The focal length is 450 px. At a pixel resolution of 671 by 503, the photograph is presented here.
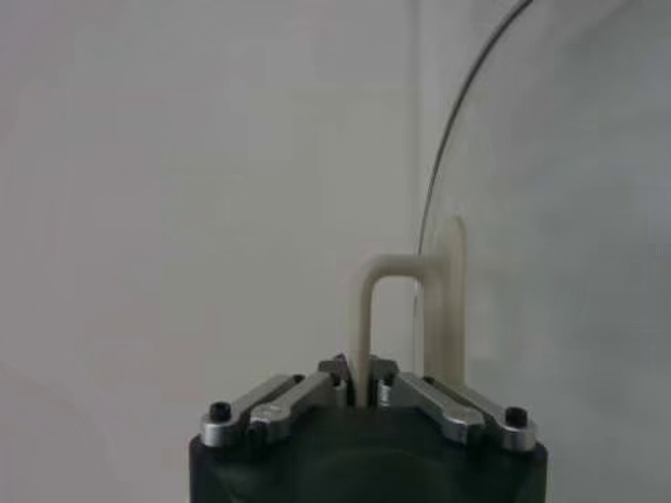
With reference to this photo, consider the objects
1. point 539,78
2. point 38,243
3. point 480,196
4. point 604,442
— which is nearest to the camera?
point 604,442

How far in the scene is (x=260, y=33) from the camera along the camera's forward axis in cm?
52.9

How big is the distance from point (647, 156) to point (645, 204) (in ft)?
0.08

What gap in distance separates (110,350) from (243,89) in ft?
1.13

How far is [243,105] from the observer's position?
0.53 m

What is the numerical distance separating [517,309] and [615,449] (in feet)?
0.40

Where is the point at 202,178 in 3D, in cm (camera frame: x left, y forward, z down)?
(15.6, 53.0, -8.6)

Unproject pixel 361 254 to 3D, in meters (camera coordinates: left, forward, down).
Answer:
(-0.032, 0.551, 0.004)

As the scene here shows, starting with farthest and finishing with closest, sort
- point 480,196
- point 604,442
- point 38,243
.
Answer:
point 38,243, point 480,196, point 604,442

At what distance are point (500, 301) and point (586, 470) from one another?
0.461 ft

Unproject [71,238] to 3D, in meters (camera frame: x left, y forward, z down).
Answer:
(0.305, 0.518, -0.015)

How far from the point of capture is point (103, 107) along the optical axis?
51.5 cm

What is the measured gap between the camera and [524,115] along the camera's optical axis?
1.104 feet

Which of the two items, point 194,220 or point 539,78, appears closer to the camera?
point 539,78

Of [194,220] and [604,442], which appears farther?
[194,220]

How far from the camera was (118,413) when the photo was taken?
0.53 meters

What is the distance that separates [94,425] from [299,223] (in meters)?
0.34

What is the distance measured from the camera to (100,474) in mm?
531

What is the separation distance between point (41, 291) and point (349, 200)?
1.226ft

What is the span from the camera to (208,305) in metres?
0.54

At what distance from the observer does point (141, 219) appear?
52.5 cm

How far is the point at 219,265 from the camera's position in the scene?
53.6 centimetres

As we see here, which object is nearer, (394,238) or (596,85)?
(596,85)
